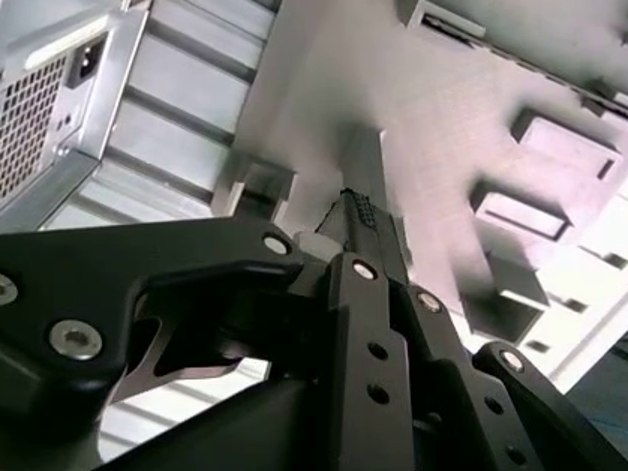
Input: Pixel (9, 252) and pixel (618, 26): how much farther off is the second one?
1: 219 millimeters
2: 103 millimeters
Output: 1
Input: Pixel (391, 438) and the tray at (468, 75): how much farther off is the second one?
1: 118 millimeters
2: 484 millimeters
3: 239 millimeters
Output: 3
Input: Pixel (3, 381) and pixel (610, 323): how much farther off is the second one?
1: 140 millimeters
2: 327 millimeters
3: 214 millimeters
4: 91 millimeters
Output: 2
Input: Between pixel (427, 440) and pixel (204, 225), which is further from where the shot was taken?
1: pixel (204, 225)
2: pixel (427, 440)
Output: 1
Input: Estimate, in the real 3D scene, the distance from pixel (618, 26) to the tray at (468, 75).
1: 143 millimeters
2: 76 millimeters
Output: 2
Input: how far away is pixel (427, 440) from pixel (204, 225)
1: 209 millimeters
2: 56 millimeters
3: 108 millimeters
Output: 2
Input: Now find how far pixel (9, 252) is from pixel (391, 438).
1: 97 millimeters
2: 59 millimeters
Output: 2
